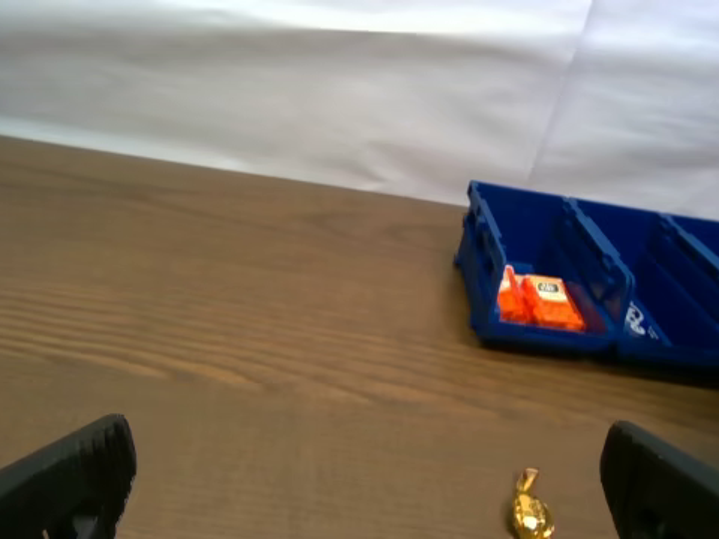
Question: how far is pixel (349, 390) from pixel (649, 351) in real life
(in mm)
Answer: The distance of pixel (649, 351) from pixel (349, 390) is about 234 mm.

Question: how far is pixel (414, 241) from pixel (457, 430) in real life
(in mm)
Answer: The distance of pixel (457, 430) from pixel (414, 241) is about 249 mm.

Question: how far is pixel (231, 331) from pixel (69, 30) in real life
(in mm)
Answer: The distance of pixel (69, 30) from pixel (231, 331) is about 423 mm.

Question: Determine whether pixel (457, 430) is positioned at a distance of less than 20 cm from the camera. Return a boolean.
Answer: False

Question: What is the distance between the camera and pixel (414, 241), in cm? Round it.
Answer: Measured from the camera, pixel (414, 241) is 52 cm away.

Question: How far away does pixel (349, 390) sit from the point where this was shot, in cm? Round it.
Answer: From the viewpoint of this photo, pixel (349, 390) is 33 cm away.

